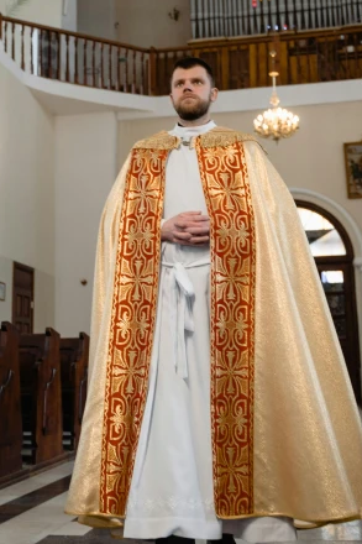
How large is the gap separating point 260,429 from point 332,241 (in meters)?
10.5

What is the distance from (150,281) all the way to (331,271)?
10302mm

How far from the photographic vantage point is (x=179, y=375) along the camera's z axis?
2810 mm

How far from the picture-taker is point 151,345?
9.59ft

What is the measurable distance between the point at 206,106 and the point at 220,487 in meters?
1.35

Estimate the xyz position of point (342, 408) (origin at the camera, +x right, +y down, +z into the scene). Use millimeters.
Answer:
(549, 461, 2957)

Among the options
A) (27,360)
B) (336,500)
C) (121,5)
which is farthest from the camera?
(121,5)

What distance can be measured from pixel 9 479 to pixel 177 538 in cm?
290

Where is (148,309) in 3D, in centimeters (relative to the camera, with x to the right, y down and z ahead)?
(-11, 13, 296)

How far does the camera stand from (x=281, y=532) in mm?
2765

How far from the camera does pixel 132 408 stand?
2.88 metres

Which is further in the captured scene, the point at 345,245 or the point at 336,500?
the point at 345,245

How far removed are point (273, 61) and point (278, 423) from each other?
1055 centimetres

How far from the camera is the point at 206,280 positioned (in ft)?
9.83

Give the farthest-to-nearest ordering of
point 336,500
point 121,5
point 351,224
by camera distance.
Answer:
1. point 121,5
2. point 351,224
3. point 336,500

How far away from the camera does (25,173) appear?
462 inches

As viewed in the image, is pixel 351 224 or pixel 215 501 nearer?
pixel 215 501

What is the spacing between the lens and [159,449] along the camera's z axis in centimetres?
273

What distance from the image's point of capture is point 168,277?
298 centimetres

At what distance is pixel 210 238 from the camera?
2.99m

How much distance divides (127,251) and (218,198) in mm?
375

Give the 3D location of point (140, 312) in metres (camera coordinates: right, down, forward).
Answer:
(-0.14, 0.14, 2.96)

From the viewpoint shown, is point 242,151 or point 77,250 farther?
point 77,250
